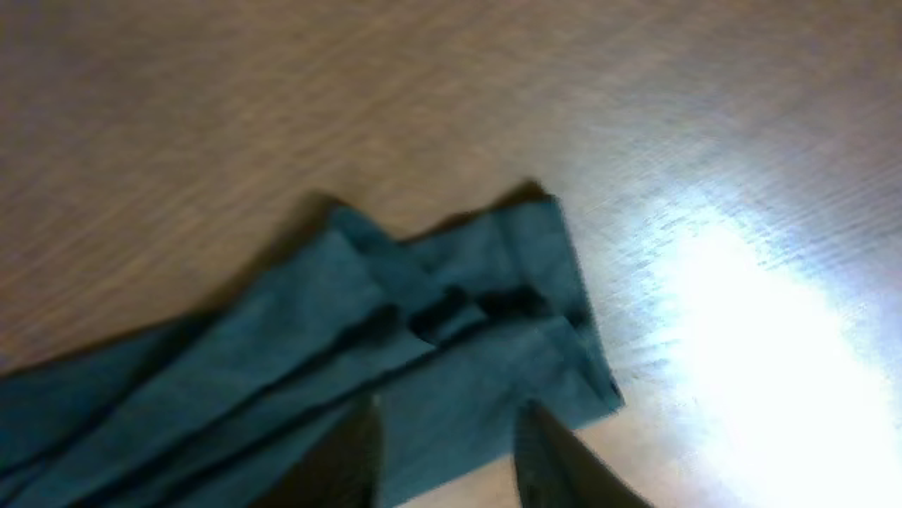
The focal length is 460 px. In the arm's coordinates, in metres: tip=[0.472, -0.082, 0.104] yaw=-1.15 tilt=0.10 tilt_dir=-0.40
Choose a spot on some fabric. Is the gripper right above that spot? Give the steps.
Fabric: at (440, 323)
Going straight down, the gripper lands at: (430, 243)
Offset right in the picture ≈ 0.003 m
Offset up in the picture ≈ -0.039 m
Picture right, in the arm's axes = (cos(yaw), sin(yaw)) = (cos(-1.15), sin(-1.15)) = (0.408, -0.913)
Picture up, in the arm's axes = (-sin(yaw), cos(yaw)) = (0.913, 0.408)
Move = offset right · picture right + offset up · picture up = 0.003 · (0.408, -0.913) + (-0.039) · (0.913, 0.408) = (-0.034, -0.019) m
Goal = tip + move = (0.472, -0.082) + (-0.034, -0.019) = (0.438, -0.101) m
Length of the move = √((-0.034)² + (-0.019)²) = 0.039 m
Lined up (within 0.02 m)? 0.039 ≥ 0.02, so no
